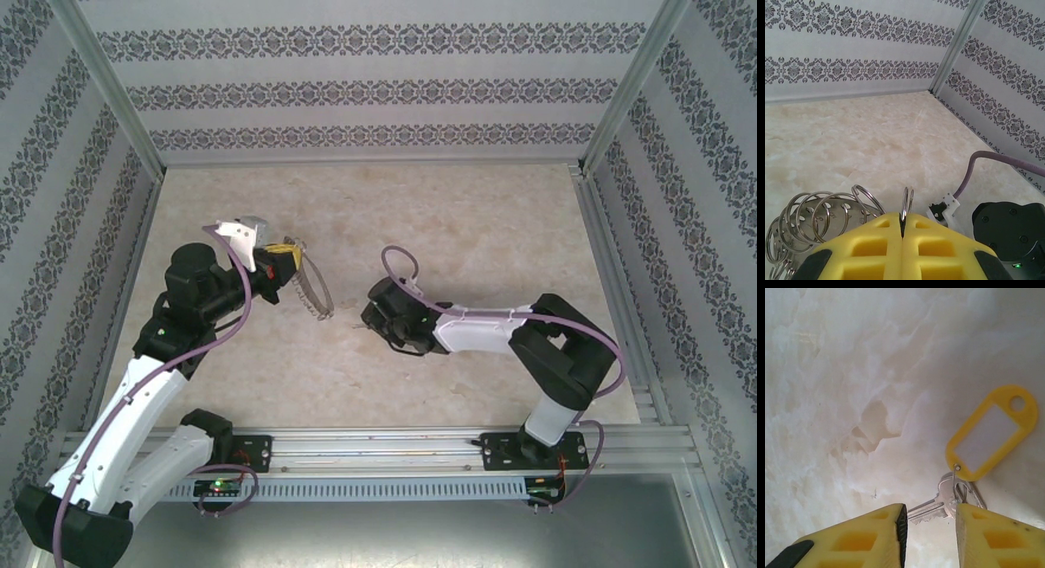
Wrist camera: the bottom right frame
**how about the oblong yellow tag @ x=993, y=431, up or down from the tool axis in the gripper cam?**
As shown by the wrist cam, the gripper reaches the oblong yellow tag @ x=993, y=431 in aim by moving up.

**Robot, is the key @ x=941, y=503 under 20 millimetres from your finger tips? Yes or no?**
No

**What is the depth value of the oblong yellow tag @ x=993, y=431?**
In this image, the depth of the oblong yellow tag @ x=993, y=431 is roughly 101 millimetres.

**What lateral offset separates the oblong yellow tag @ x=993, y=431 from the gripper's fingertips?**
I need to move sideways to line up with the oblong yellow tag @ x=993, y=431, and the move is 26 millimetres right.

